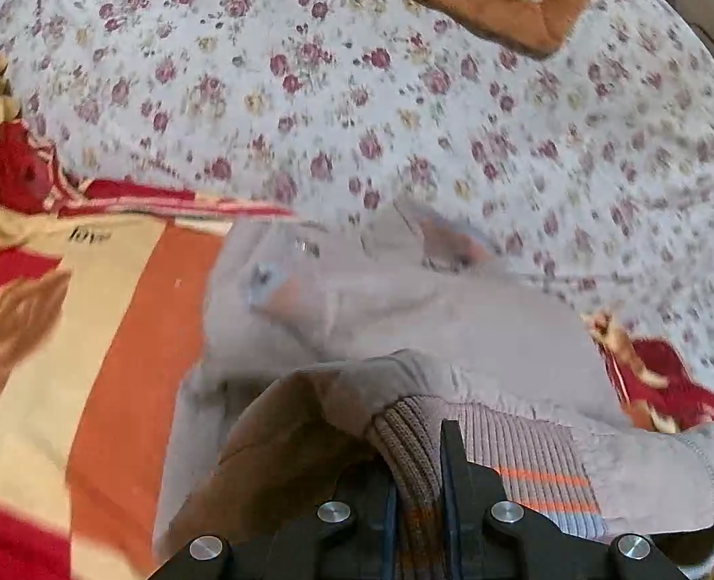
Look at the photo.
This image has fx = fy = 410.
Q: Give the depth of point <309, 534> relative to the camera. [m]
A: 0.070 metres
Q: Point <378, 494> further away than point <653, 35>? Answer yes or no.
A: no
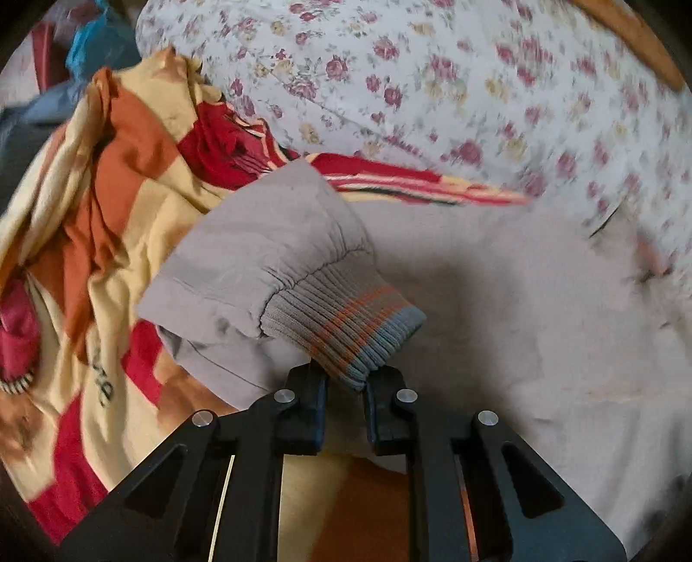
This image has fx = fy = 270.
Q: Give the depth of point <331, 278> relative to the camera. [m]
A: 0.114 metres
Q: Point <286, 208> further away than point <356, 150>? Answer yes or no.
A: no
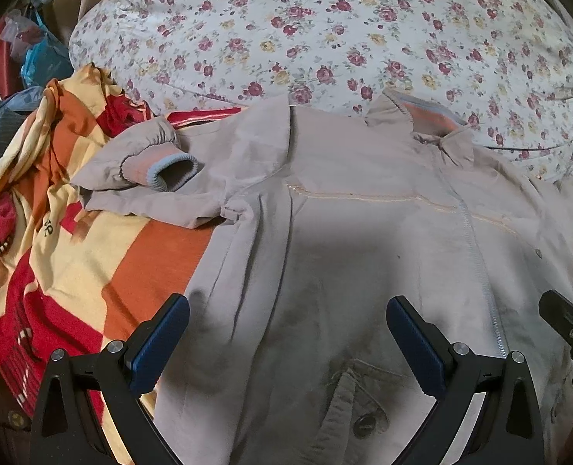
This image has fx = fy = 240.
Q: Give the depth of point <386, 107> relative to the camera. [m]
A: 0.285 metres
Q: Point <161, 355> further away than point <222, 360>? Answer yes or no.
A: no
